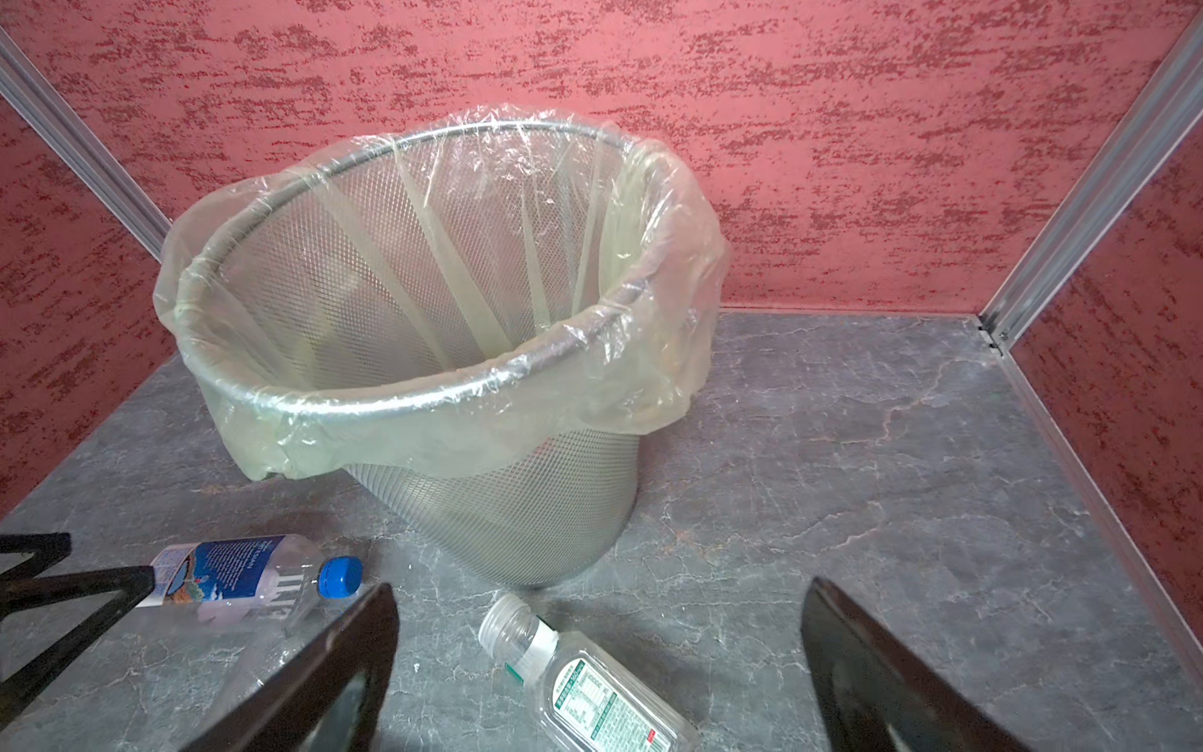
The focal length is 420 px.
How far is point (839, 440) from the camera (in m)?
0.437
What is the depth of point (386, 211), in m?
0.330
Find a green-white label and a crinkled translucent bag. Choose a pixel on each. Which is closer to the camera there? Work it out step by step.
Green-white label: pixel (603, 709), depth ≈ 26.9 cm
Crinkled translucent bag: pixel (436, 306), depth ≈ 38.7 cm
Comparison: 26.9 < 38.7
Closer to the camera: green-white label
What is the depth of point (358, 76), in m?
0.454
